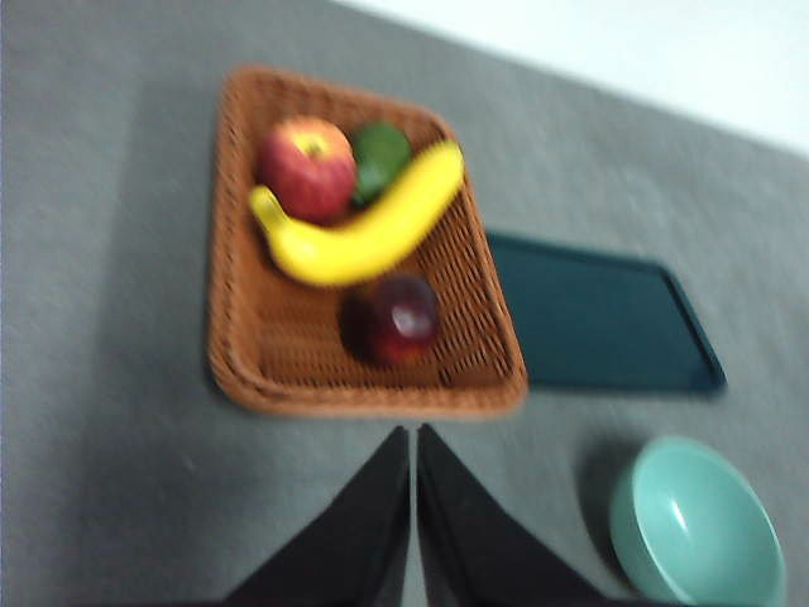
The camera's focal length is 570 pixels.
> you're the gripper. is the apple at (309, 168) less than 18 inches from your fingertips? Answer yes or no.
Yes
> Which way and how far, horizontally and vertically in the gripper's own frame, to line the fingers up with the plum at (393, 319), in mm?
Left by 14 millimeters / down by 61 millimeters
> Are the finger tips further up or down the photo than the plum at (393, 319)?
Down
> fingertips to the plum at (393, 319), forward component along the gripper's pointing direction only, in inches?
8.8 inches
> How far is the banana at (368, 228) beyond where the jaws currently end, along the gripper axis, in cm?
29.3 centimeters
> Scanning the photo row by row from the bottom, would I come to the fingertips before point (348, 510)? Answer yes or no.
No
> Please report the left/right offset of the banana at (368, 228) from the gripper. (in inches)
Left by 1.3 inches
